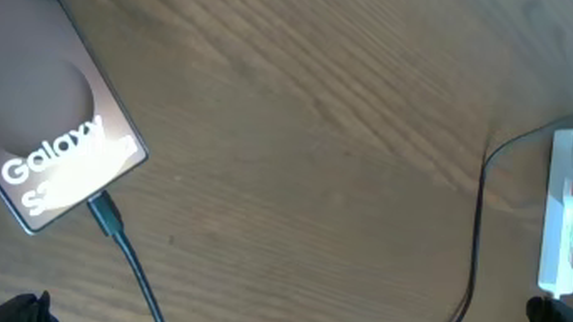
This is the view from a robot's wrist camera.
What's the camera's distance to the point at <62, 145>? Spell it out.
Twelve inches
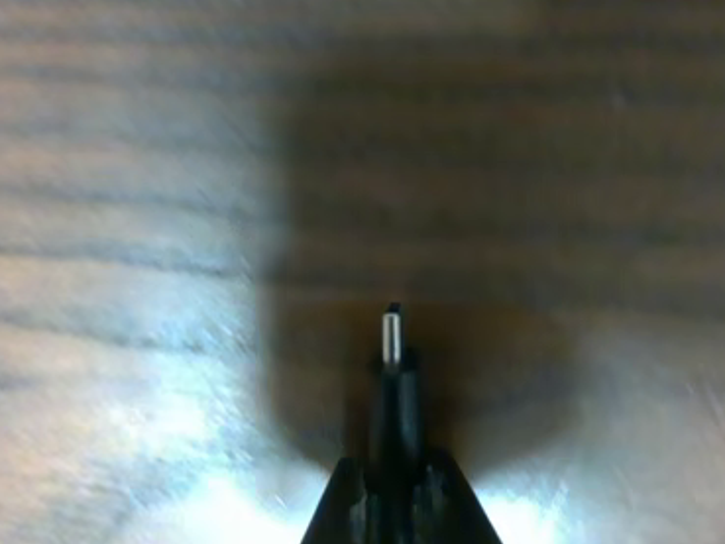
What's the camera's distance to the point at <433, 250>? Spell it out.
Three inches
